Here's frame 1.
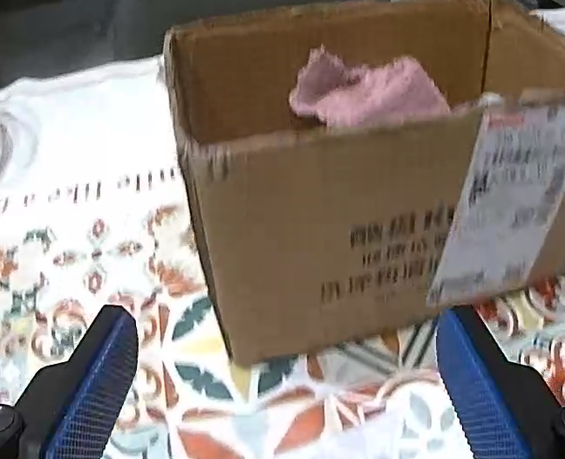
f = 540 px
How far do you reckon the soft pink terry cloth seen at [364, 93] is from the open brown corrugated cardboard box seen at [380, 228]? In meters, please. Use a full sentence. The direct distance between the soft pink terry cloth seen at [364, 93] and the open brown corrugated cardboard box seen at [380, 228] works out to 0.121 meters.
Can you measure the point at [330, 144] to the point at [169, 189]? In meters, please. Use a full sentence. The distance separating the point at [330, 144] and the point at [169, 189] is roughly 0.250 meters.
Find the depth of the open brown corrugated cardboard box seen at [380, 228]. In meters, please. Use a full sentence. From the viewpoint of this photo, the open brown corrugated cardboard box seen at [380, 228] is 0.248 meters away.
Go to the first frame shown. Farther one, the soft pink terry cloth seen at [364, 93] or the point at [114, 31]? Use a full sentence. Seen from the camera, of the soft pink terry cloth seen at [364, 93] and the point at [114, 31] the further one is the point at [114, 31].
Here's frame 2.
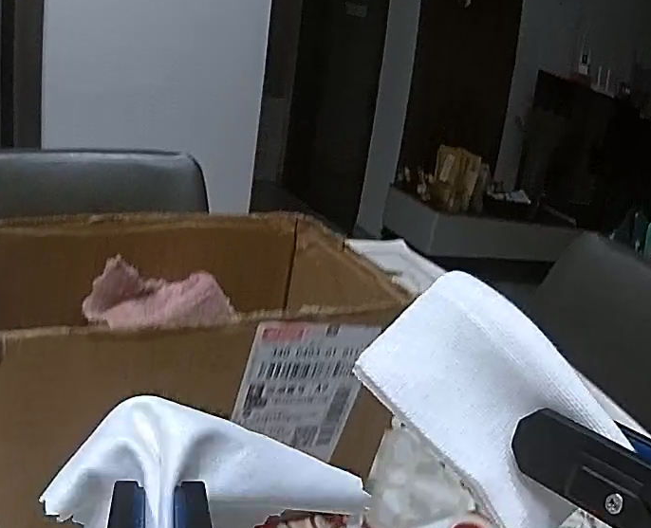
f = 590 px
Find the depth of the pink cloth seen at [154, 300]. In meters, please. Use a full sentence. The pink cloth seen at [154, 300] lies at roughly 0.363 meters from the camera.
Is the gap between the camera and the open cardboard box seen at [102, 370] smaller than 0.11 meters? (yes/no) no
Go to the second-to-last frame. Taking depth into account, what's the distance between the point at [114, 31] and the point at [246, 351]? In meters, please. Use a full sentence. distance from the point at [114, 31] to the point at [246, 351] is roughly 0.520 meters
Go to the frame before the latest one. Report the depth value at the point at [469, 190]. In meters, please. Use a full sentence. The point at [469, 190] lies at roughly 0.246 meters from the camera.
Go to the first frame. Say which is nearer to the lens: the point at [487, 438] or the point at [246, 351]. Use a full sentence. Looking at the point at [487, 438] and the point at [246, 351], the camera sits closer to the point at [487, 438].
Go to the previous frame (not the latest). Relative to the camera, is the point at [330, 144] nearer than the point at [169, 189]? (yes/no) yes
